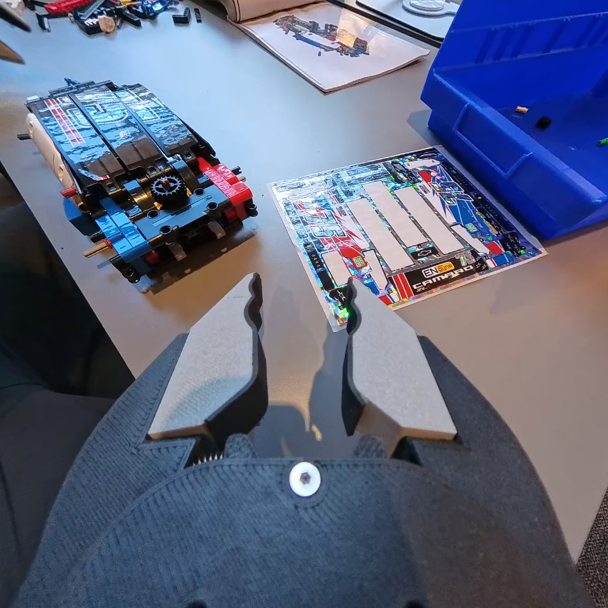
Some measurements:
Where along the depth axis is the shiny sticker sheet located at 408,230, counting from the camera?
8.8 inches.

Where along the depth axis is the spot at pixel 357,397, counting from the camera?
2.8 inches.

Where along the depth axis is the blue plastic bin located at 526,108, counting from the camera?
12.2 inches.

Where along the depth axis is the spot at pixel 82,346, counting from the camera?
14.8 inches.

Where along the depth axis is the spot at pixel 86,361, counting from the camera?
14.8 inches.

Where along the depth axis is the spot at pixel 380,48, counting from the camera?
15.2 inches.

